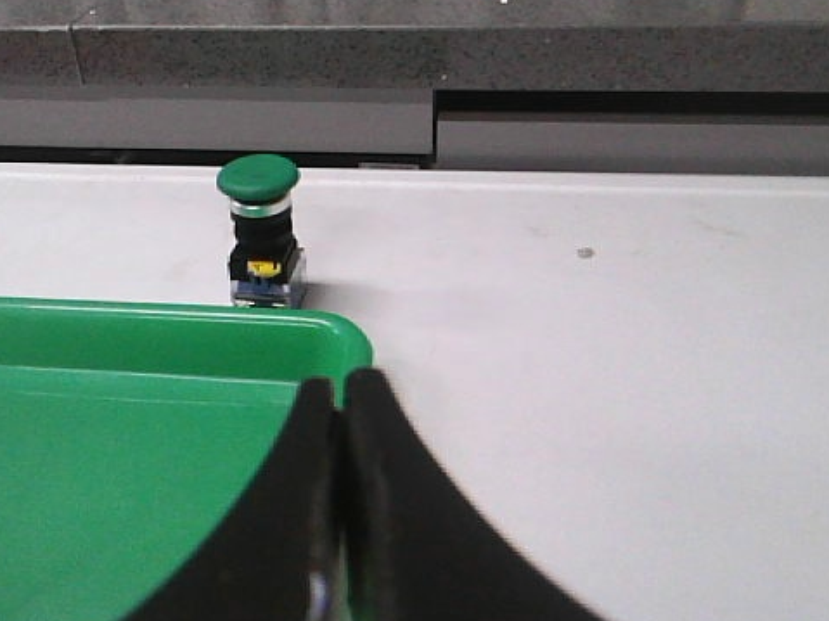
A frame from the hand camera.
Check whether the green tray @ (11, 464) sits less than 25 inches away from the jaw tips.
yes
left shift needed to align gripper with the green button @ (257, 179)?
yes
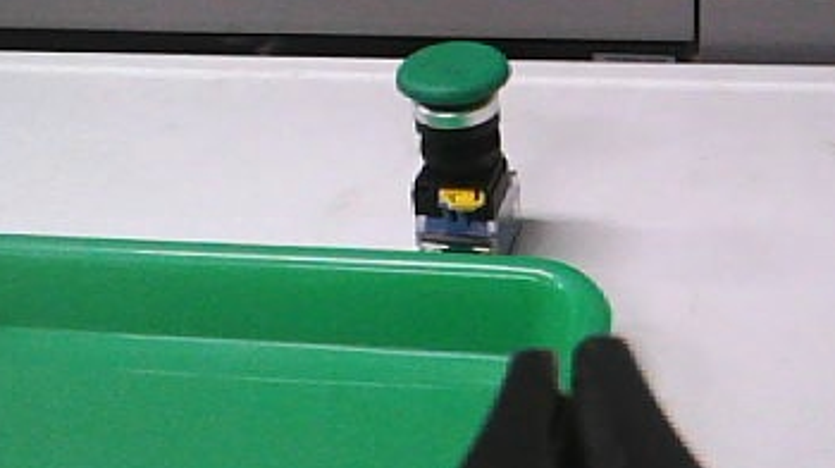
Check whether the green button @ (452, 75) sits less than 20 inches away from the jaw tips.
yes
